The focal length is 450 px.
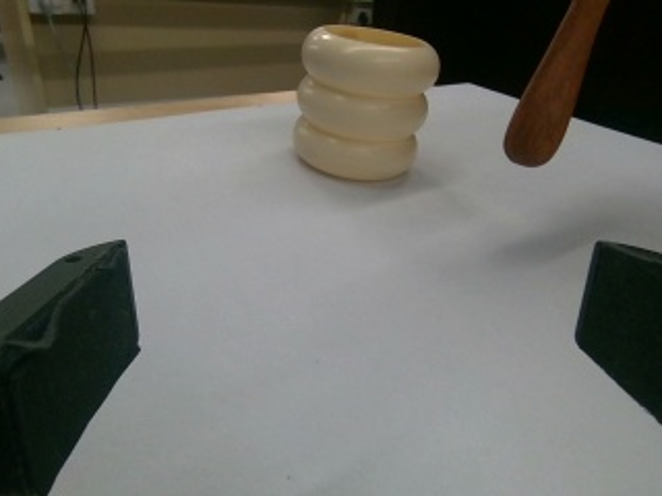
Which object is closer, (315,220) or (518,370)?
(518,370)

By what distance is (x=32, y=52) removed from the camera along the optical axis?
1275 mm

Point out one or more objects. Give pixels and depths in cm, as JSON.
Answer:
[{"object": "brush handle", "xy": [553, 87], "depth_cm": 25.0}, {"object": "cup", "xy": [367, 100], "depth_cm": 32.0}]

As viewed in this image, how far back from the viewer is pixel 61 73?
1.34m

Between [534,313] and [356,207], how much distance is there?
0.13 meters

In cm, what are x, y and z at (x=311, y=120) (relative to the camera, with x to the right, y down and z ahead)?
(-1.5, -9.7, 34.2)

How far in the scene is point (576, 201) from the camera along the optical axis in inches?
15.31

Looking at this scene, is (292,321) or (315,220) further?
(315,220)

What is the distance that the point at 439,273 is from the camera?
0.27 meters

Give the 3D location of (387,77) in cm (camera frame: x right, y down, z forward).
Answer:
(3.8, -11.6, 30.7)

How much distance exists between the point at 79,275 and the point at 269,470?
0.361 ft

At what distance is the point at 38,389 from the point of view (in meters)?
0.06

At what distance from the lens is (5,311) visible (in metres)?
0.06

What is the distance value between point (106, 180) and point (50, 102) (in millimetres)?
1349

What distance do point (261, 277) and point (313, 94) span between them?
0.16 metres

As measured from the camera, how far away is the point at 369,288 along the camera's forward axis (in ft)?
0.81

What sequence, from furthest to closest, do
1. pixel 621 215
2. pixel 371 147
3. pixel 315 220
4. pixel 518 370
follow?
pixel 621 215
pixel 371 147
pixel 315 220
pixel 518 370

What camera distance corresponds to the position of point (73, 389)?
0.222 ft
